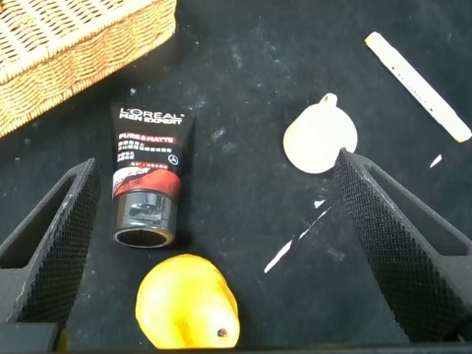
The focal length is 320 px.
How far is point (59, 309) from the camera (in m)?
0.080
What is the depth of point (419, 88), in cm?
34.4
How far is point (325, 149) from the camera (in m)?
0.276
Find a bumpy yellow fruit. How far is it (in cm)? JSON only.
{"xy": [188, 319], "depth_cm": 18.6}
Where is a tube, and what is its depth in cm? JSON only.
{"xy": [152, 132], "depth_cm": 26.9}
